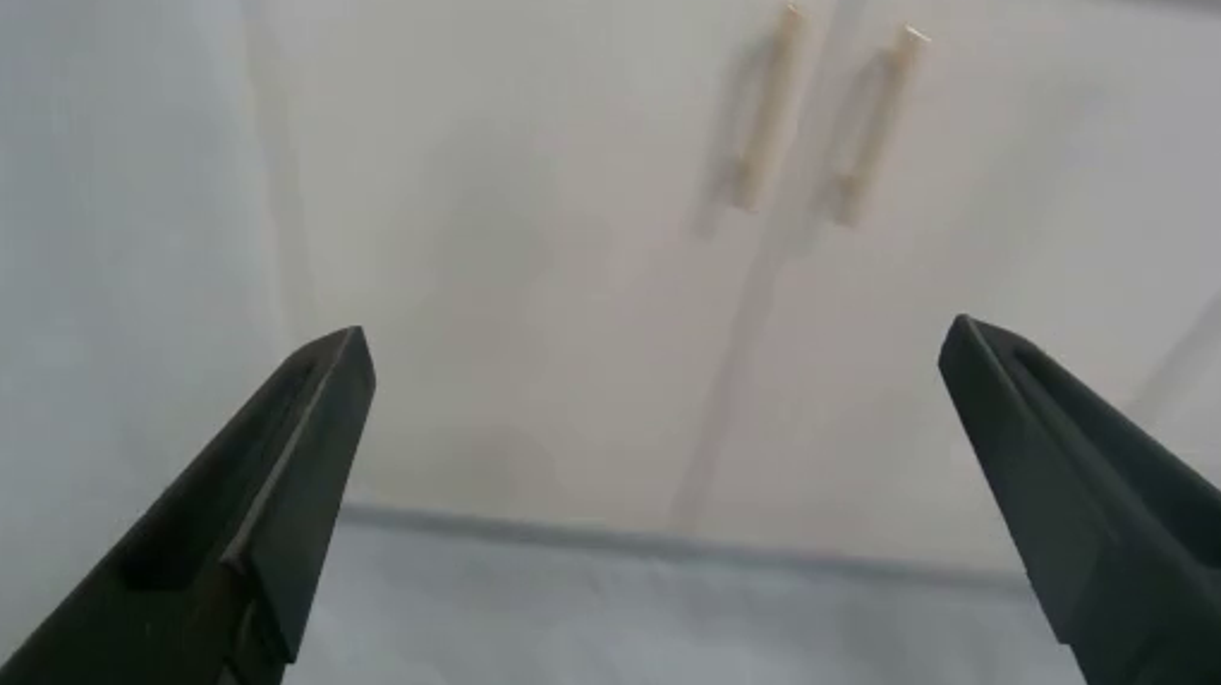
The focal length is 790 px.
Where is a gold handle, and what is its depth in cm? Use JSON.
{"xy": [793, 22], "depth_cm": 50.5}
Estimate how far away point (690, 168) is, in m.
0.579
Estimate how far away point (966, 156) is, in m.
0.579
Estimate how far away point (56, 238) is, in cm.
39.4
